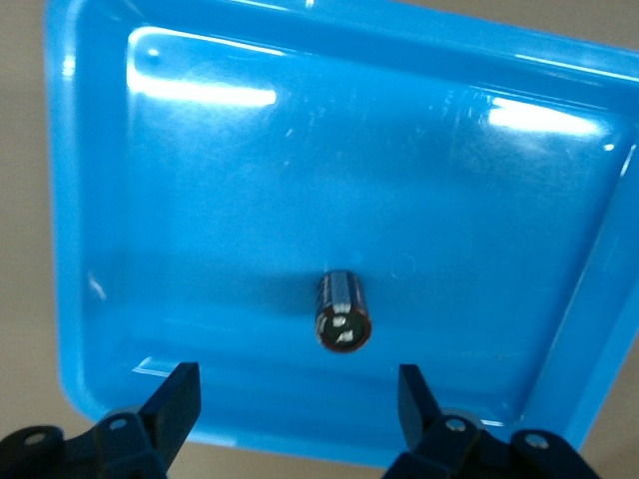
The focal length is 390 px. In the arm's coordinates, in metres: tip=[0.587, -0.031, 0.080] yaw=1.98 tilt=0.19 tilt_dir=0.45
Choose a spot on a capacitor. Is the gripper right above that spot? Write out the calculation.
Capacitor: pixel (342, 311)
Going straight down, the gripper lands at: (305, 303)
Offset right in the image ~ 0.022 m
Offset up in the image ~ 0.016 m (measured in the arm's xy plane; from this camera angle, the point appears below the landing spot)
Image right, in the arm's axes = (cos(yaw), sin(yaw)) = (cos(1.98), sin(1.98)) = (-0.398, 0.917)
Image up, in the arm's axes = (-sin(yaw), cos(yaw)) = (-0.917, -0.398)
Move = offset right * image right + offset up * image up = 0.022 * (-0.398, 0.917) + 0.016 * (-0.917, -0.398) = (-0.023, 0.014) m
Target = tip + move = (0.587, -0.031) + (-0.023, 0.014) = (0.564, -0.017) m
Length of the move = sqrt((-0.023)**2 + 0.014**2) = 0.027 m
Lined up (within 0.02 m)? 0.027 >= 0.02, so no
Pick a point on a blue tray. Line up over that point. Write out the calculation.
Blue tray: pixel (200, 200)
Going straight down, the gripper lands at: (305, 303)
Offset right in the image ~ -0.058 m
Offset up in the image ~ 0.069 m
Image right, in the arm's axes = (cos(yaw), sin(yaw)) = (cos(1.98), sin(1.98)) = (-0.398, 0.917)
Image up, in the arm's axes = (-sin(yaw), cos(yaw)) = (-0.917, -0.398)
Move = offset right * image right + offset up * image up = -0.058 * (-0.398, 0.917) + 0.069 * (-0.917, -0.398) = (-0.040, -0.081) m
Target = tip + move = (0.587, -0.031) + (-0.040, -0.081) = (0.547, -0.112) m
Length of the move = sqrt((-0.040)**2 + (-0.081)**2) = 0.090 m
Already lined up (within 0.02 m)? 0.090 >= 0.02, so no
